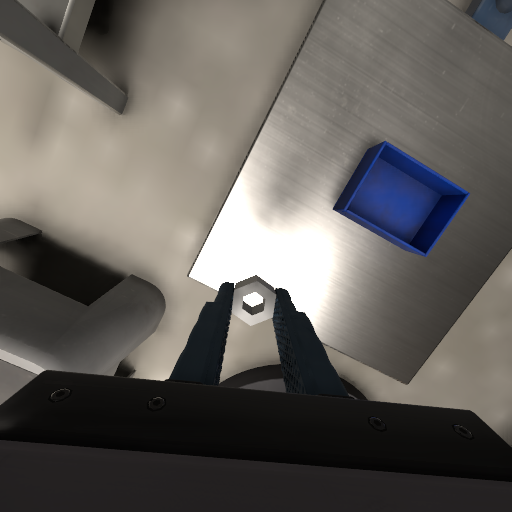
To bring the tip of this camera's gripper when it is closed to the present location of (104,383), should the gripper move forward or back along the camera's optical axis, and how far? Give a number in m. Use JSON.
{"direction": "back", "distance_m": 0.138}

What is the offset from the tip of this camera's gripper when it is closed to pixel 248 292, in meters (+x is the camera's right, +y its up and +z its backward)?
(-0.004, 0.008, 0.016)

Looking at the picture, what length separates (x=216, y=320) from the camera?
13.3cm

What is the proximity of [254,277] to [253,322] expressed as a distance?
0.036 m

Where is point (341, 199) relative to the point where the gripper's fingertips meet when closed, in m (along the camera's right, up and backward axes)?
(0.128, 0.119, -0.154)

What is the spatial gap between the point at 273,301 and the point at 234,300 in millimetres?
31

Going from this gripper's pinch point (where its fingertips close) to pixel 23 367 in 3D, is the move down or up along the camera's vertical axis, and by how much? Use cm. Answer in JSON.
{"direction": "down", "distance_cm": 8.9}

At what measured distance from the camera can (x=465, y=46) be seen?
1.097 ft

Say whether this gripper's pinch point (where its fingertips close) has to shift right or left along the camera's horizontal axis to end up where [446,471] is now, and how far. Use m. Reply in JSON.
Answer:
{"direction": "right", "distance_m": 0.046}

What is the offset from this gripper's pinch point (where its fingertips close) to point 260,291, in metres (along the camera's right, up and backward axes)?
(0.006, 0.008, 0.016)

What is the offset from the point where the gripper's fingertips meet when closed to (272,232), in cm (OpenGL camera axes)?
(2.8, 7.3, -18.0)

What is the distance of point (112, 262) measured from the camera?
475 millimetres

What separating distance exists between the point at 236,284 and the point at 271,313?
1.44 inches

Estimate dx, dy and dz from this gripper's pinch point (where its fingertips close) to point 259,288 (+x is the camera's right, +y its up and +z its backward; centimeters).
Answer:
(0.5, 1.1, 1.7)

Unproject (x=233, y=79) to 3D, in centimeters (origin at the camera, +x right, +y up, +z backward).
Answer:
(-3.8, 29.7, -41.0)

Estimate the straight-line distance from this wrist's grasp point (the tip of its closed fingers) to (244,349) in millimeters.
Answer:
353

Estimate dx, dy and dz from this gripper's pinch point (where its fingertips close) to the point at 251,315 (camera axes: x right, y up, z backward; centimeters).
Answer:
(-0.1, -1.1, 1.2)

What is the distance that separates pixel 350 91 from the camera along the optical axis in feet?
1.130

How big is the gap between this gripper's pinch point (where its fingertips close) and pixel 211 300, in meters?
0.306

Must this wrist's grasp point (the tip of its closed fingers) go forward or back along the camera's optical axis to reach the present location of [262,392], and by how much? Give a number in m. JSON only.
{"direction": "back", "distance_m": 0.134}
